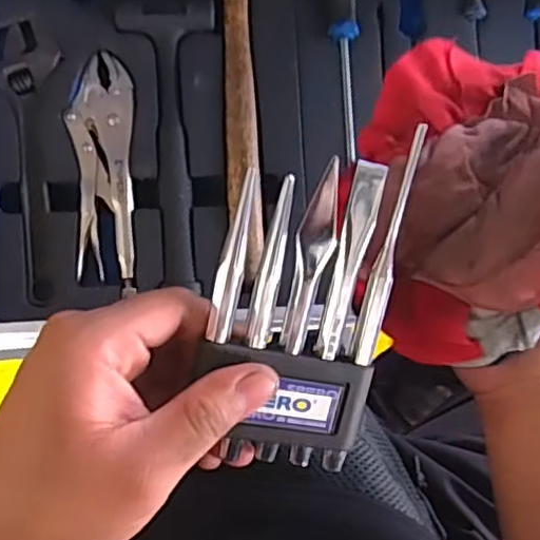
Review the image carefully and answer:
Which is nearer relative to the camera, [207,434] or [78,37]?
[207,434]

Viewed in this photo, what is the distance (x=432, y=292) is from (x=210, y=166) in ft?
1.182

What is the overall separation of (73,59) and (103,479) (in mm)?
496

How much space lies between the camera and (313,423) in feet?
0.911

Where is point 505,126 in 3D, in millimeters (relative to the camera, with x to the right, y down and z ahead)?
(114, -69, 323)

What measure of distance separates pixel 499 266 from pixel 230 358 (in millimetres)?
126

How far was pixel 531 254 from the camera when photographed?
11.19 inches

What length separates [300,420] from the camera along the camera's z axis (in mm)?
277

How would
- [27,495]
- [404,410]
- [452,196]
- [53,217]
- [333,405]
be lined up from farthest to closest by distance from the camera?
[404,410]
[53,217]
[452,196]
[333,405]
[27,495]

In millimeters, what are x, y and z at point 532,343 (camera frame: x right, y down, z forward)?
(116, 32, 288)

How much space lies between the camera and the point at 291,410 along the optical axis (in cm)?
27.5

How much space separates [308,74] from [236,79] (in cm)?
6.6

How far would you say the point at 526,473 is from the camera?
1.007 ft

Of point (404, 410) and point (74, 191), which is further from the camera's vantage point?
point (404, 410)

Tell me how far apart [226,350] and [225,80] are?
425 mm

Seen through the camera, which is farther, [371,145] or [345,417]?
[371,145]

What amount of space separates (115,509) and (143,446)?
2.5 cm

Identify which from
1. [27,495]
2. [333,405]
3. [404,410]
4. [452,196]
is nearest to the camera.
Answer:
[27,495]

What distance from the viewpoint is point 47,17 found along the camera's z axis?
0.646m

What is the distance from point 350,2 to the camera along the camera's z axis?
64.7 centimetres

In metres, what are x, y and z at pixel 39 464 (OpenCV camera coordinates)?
(-0.080, 0.068, 0.238)

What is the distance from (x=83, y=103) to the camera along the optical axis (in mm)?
643

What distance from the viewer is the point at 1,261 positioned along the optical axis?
620 mm
